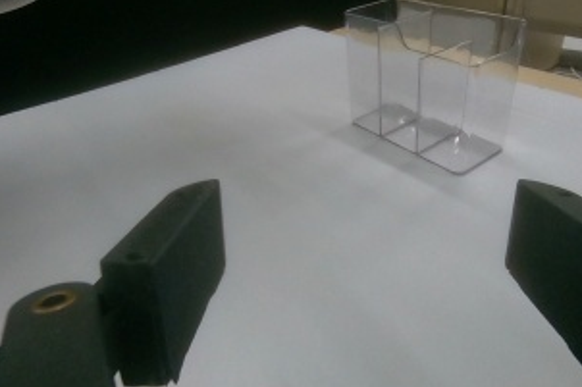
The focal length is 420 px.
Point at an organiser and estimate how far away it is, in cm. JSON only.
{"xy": [434, 81], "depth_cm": 29.1}
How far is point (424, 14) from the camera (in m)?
0.337
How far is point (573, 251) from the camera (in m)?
0.078
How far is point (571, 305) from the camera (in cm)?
7.9
